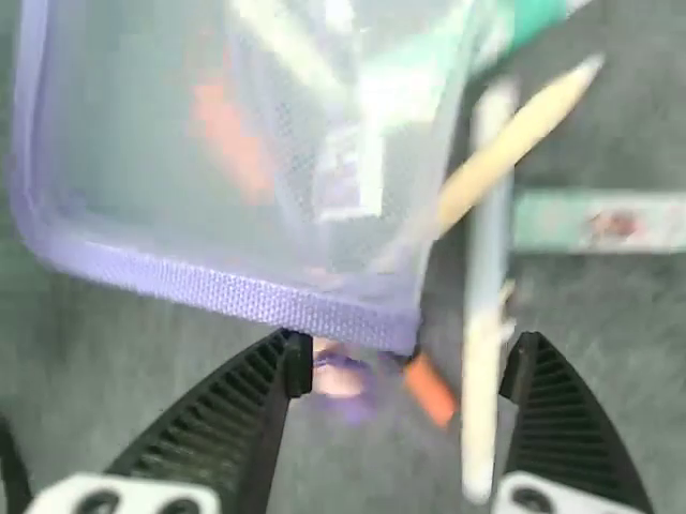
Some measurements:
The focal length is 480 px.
I'm curious how wide the orange marker is. In millimetres, please. 13
I want to know how far the pale pen near (x=483, y=320) is from the pencil near (x=515, y=129). In millimetres, please. 62
